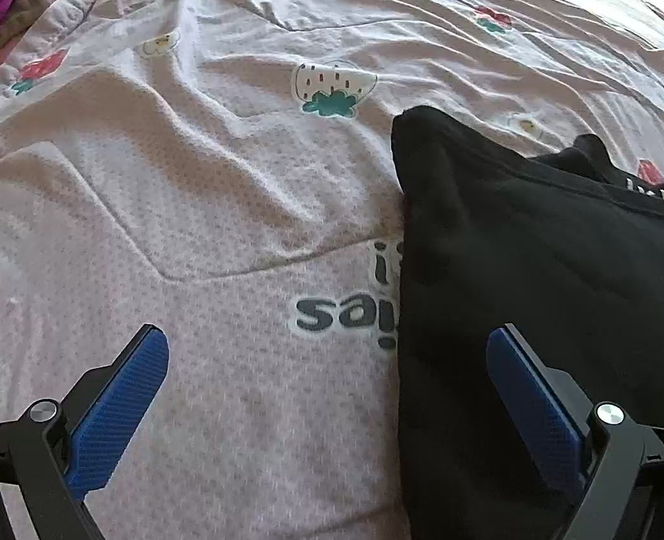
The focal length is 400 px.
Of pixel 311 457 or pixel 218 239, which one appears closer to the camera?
pixel 311 457

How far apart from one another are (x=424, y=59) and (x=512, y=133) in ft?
0.32

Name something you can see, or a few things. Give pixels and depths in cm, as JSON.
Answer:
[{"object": "bedspread", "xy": [198, 197], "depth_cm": 19.7}]

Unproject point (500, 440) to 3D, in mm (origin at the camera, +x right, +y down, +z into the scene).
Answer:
(58, 61, 120)

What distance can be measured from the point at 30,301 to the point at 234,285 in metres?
0.11

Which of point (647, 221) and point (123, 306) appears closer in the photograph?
point (123, 306)

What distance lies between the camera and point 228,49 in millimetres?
273

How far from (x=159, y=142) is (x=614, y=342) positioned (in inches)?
10.36

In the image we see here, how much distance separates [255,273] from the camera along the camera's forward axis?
0.18 m

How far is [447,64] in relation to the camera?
11.21 inches

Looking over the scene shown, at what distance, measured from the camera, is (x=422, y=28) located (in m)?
0.31

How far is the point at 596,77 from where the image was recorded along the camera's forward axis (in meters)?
0.32

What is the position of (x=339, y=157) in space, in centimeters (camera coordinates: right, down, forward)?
(0.5, -6.4, 22.0)

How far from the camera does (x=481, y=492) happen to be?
111mm

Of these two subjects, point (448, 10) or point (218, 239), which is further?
point (448, 10)

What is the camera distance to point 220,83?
9.86 inches

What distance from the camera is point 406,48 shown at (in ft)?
0.95

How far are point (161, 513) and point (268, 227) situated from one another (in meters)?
0.14
